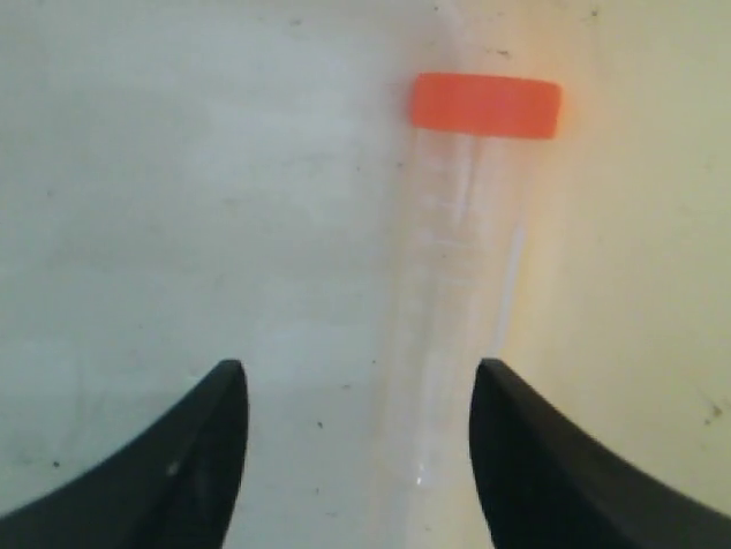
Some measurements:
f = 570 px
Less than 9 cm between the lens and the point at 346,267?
no
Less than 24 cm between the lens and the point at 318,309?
yes
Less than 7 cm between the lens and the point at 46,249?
no
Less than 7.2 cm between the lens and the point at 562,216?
no
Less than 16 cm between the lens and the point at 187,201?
yes
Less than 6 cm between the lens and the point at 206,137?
no
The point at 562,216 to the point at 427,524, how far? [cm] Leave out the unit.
10.1
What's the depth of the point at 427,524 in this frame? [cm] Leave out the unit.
17.6
